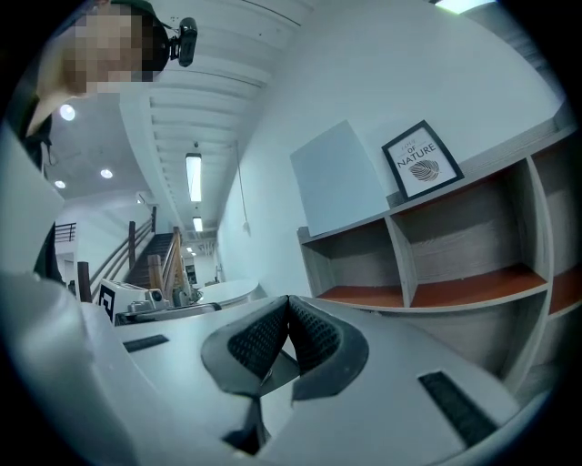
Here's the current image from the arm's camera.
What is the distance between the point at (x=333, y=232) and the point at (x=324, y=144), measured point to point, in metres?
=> I'd say 0.290 metres.
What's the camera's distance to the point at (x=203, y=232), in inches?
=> 156.2 inches or so.
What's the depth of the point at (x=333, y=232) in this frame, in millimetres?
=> Roughly 388 millimetres from the viewpoint.
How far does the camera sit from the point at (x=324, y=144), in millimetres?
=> I'd estimate 401 millimetres.
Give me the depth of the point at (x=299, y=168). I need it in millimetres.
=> Its depth is about 462 millimetres.
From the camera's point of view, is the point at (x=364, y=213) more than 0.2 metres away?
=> yes
